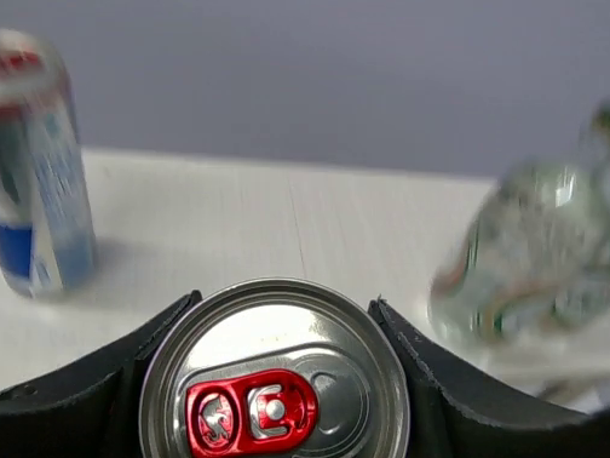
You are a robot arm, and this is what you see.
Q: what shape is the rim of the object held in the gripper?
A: round, a circle
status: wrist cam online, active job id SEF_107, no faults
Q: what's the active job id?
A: The active job id is SEF_107.
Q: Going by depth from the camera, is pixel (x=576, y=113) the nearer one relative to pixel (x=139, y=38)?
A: no
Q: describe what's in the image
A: A black gripper holds a silver-topped can with a red tab over a white surface, with another can on the left and a blurry clear bottle-like object on the right.
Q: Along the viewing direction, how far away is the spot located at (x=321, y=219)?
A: Estimated at 37.4 cm.
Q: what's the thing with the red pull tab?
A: a drink can
